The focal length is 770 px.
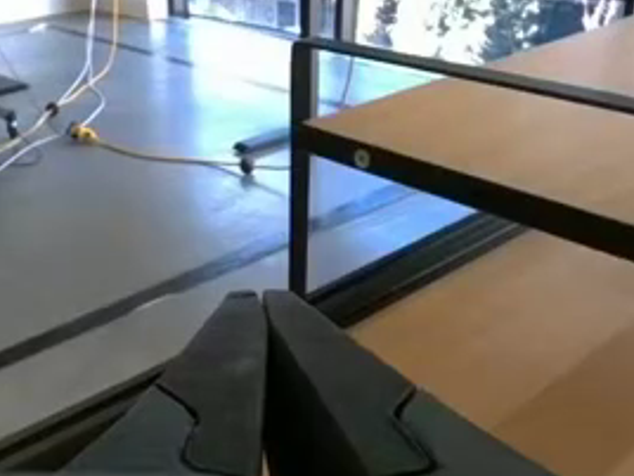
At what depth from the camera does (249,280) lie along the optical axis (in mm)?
1968

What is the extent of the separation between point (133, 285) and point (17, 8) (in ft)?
8.940

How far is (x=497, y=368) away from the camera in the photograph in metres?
0.343

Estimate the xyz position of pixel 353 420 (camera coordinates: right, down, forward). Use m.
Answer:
(0.003, 0.016, 0.069)

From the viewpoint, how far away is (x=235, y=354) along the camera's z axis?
3.24 inches

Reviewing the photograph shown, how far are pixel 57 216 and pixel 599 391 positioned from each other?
209.8 cm

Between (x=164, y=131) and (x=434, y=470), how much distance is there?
2.931 metres

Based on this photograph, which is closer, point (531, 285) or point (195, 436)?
point (195, 436)

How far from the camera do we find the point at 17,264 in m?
1.961

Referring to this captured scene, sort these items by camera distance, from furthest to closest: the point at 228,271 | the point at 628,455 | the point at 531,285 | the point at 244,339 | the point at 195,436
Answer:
the point at 228,271 > the point at 531,285 > the point at 628,455 > the point at 244,339 > the point at 195,436

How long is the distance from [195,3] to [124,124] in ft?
5.139

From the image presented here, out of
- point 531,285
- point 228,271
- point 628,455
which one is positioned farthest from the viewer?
point 228,271

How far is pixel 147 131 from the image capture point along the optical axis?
2.889m

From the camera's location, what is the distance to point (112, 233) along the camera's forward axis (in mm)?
2157

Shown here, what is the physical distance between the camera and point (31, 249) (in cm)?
204.3

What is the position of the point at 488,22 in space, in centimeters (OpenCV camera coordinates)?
(65.6, -84.9, 310.0)

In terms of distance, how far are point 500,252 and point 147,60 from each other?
3.547 meters

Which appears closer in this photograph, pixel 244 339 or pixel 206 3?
pixel 244 339

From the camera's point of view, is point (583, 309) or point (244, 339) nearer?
point (244, 339)

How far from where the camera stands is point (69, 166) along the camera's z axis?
2556 millimetres

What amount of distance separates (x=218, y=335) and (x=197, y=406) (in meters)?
0.018

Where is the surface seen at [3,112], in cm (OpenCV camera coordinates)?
(-114.0, -45.4, 262.4)

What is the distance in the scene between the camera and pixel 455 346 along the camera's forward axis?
13.97 inches
